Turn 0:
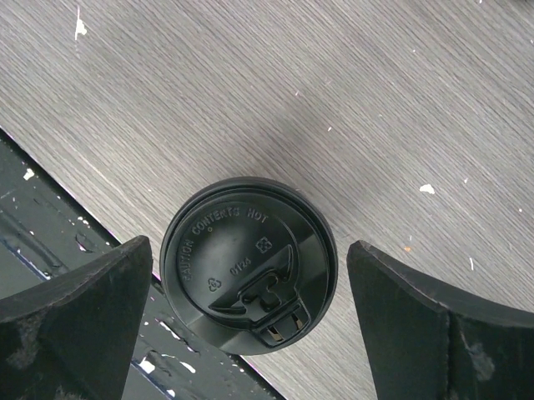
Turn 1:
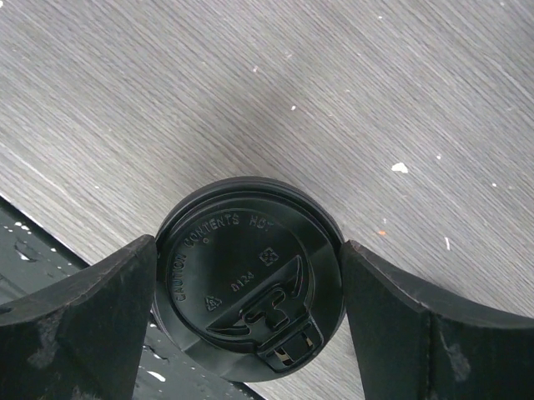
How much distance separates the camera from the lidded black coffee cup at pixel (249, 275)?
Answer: Close to 14.5 centimetres.
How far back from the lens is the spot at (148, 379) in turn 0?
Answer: About 28.5 centimetres from the camera.
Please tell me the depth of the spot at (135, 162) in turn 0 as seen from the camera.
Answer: The camera is 27.1 centimetres from the spot at (135, 162) in turn 0.
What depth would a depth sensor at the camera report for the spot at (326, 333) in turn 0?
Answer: Estimated at 27.9 centimetres.
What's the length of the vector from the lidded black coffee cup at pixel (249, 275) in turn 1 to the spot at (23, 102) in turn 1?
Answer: Close to 19.7 centimetres.
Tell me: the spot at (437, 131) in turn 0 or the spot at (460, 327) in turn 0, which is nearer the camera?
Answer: The spot at (460, 327) in turn 0 is nearer the lens.
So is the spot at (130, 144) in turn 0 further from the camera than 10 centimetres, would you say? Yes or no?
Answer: yes
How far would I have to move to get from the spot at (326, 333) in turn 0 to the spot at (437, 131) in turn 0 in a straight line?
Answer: It's about 17.1 centimetres.
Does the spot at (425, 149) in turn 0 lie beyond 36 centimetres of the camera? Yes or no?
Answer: no
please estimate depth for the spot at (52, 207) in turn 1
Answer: It's 24.0 centimetres away.
